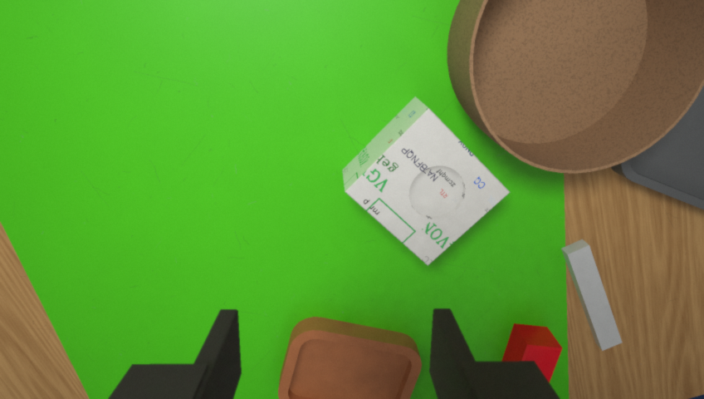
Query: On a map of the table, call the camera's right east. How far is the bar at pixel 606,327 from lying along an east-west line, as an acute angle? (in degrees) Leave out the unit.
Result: 64
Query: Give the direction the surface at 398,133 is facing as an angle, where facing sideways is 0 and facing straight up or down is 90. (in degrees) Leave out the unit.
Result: 1
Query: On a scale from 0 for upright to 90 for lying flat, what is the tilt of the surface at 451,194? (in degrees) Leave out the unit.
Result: 90
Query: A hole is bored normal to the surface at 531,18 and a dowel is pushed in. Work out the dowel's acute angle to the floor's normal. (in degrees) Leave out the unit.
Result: 0
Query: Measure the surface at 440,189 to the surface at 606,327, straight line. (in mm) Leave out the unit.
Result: 172
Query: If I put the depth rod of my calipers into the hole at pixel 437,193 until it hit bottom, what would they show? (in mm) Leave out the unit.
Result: 4
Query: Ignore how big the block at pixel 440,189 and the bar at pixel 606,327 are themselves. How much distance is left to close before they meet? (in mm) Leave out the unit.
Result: 77
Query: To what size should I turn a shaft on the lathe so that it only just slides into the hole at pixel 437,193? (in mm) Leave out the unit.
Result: 30
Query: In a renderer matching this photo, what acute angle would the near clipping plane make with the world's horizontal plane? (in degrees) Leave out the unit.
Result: 21
